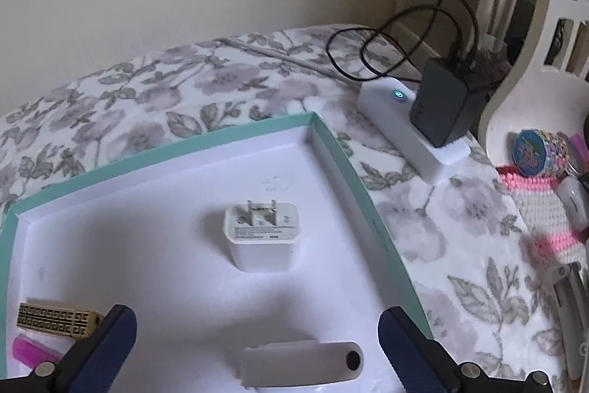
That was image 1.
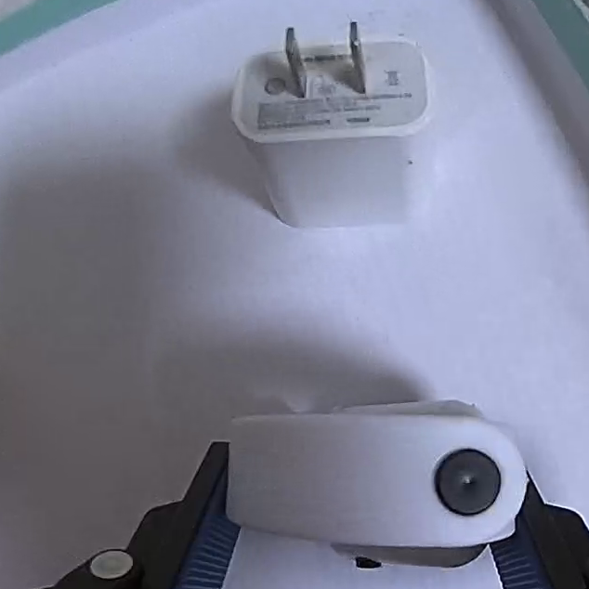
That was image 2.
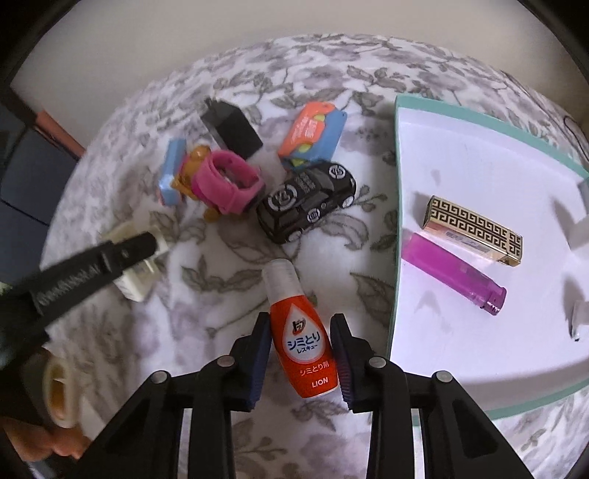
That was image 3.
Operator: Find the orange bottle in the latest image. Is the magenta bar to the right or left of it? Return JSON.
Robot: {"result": "right"}
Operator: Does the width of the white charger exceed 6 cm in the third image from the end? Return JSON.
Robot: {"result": false}
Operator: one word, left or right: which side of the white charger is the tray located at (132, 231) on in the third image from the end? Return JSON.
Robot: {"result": "left"}
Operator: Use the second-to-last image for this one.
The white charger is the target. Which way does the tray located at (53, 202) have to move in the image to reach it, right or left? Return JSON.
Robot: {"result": "right"}
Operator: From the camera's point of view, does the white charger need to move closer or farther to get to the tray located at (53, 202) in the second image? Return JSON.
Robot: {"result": "farther"}
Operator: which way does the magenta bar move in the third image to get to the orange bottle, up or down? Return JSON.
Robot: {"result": "down"}
